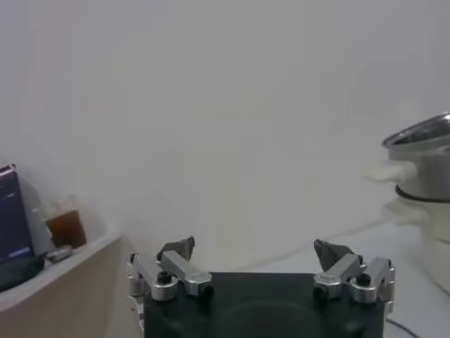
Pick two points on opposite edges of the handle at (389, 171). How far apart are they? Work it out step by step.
Real size ≈ 6.4 cm
Edges: (366, 171), (417, 171)
Size in the image = 417 - 366 = 51 px
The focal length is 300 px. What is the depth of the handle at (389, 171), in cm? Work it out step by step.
Distance from the camera = focal length · real size / size in the image = 300 · 6.4 / 51 = 37.6 cm
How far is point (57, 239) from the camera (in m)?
0.704
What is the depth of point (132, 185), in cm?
76.1
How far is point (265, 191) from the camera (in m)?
0.740
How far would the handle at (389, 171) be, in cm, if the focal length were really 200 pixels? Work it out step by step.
Distance from the camera = focal length · real size / size in the image = 200 · 6.4 / 51 = 25.1 cm
